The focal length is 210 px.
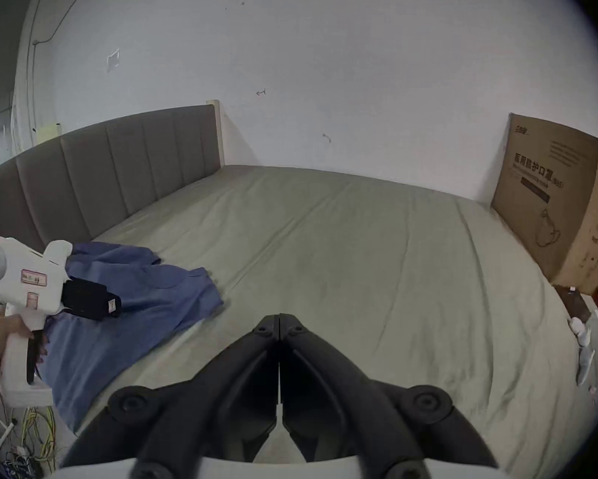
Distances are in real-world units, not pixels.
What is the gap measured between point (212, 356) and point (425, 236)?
568 millimetres

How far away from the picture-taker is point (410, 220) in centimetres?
59.7

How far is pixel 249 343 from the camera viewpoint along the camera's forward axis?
0.080 metres

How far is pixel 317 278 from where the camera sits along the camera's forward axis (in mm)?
394

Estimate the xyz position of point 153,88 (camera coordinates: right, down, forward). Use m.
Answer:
(-0.963, -1.033, 0.945)

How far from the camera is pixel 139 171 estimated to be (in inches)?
23.22

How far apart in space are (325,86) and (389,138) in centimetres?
36.9

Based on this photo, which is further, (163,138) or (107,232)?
(163,138)

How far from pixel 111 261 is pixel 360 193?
2.644 ft

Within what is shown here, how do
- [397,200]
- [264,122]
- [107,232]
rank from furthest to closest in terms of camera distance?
1. [264,122]
2. [397,200]
3. [107,232]

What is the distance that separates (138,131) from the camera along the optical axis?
0.532 metres

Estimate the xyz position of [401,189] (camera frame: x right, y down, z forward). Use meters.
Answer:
(0.447, -0.211, 0.830)

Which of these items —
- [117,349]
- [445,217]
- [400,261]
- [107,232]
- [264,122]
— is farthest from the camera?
[264,122]

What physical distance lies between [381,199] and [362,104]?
44.7 centimetres

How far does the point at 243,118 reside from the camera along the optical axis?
0.960 metres

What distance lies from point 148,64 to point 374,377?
1.870 meters

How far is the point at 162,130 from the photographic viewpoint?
64.0cm

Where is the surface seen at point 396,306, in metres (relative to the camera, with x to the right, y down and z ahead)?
(0.173, 0.118, 0.337)

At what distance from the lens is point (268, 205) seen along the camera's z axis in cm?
64.5

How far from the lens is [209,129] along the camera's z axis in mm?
909

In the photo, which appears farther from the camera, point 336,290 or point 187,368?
point 336,290

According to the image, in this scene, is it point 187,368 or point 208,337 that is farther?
point 208,337

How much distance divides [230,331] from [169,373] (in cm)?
11.3
